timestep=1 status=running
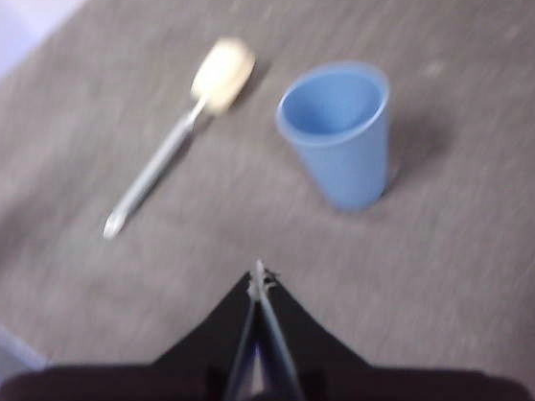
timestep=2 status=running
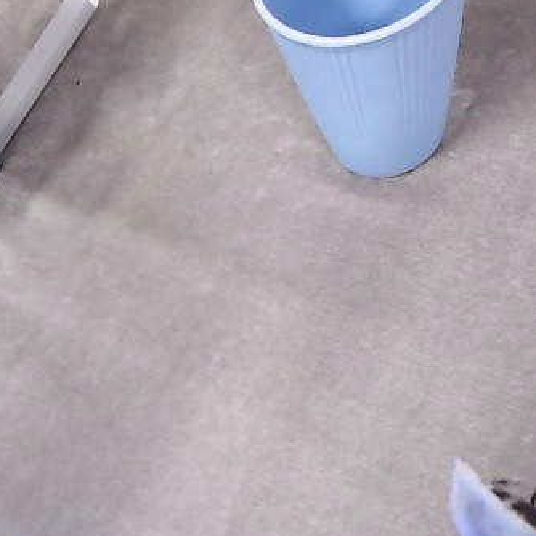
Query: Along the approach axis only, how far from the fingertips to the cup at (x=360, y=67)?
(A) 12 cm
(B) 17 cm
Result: B
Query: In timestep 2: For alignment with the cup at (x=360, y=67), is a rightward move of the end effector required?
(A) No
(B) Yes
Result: B
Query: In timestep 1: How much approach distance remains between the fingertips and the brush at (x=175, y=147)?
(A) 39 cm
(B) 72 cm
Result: A
